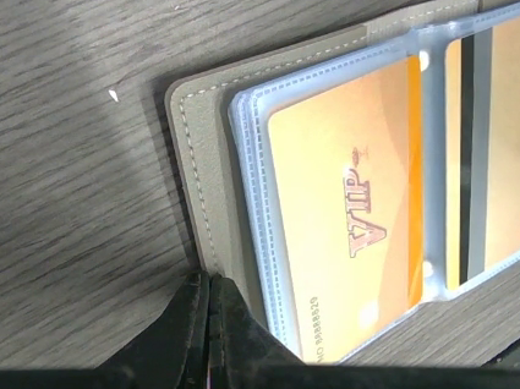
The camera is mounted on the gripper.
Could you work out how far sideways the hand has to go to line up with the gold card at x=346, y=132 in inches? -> 1.5 in right
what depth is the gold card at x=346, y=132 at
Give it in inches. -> ~5.7 in
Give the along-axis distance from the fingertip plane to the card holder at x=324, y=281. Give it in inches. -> ~0.2 in
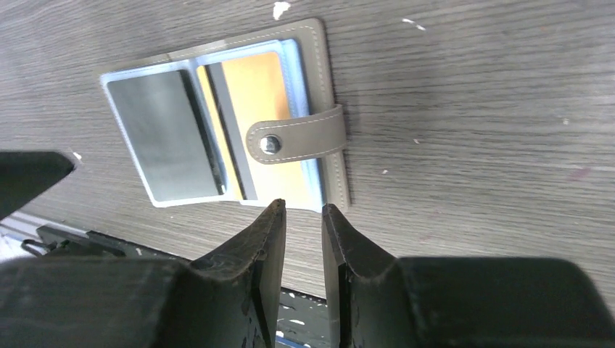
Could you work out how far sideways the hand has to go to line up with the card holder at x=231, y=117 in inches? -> 1.7 in left
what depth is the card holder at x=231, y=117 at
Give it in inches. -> ~7.2 in
